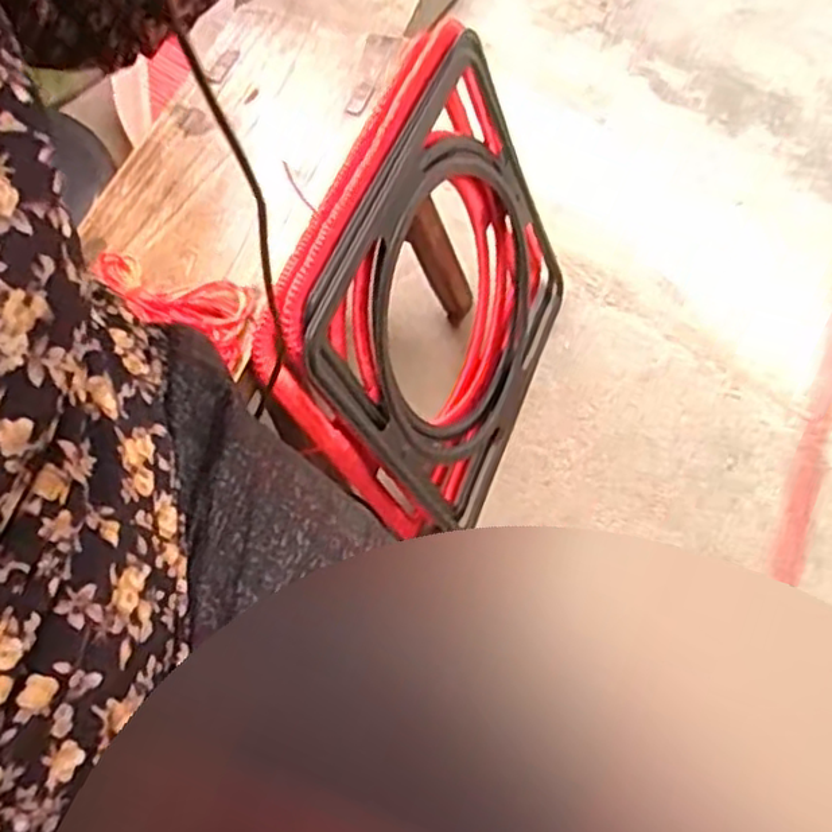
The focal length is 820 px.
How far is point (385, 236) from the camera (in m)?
0.746
